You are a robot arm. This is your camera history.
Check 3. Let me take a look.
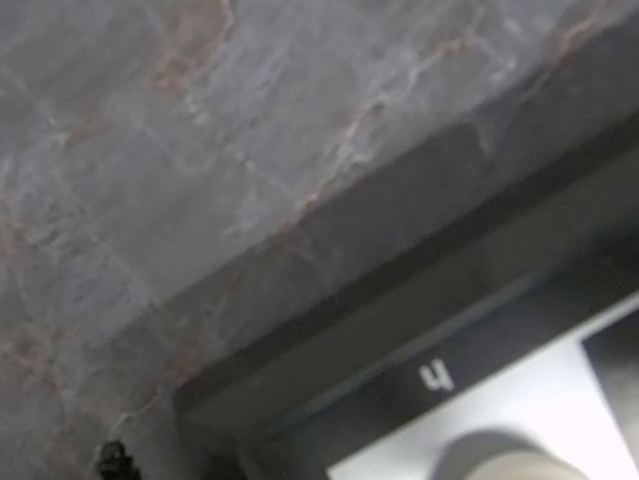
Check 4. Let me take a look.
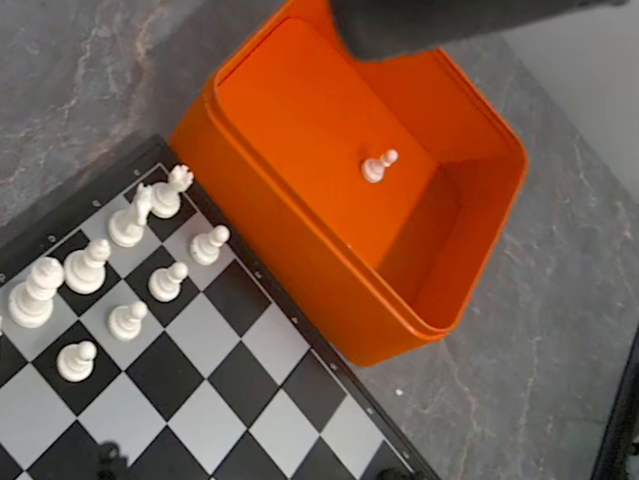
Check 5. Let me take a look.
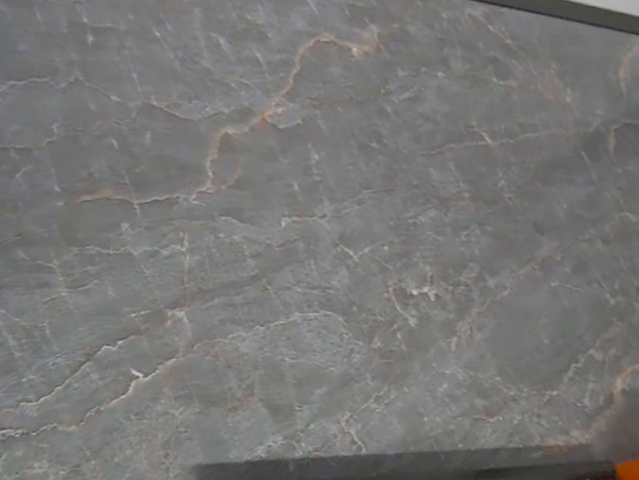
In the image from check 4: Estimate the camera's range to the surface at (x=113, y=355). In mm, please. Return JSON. {"answer_mm": 271}
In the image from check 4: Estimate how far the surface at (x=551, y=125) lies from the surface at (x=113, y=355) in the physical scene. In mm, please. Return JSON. {"answer_mm": 483}
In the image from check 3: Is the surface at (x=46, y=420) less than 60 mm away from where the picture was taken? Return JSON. {"answer": false}
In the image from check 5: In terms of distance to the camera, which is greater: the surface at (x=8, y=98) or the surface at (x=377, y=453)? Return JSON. {"answer": "surface at (x=377, y=453)"}
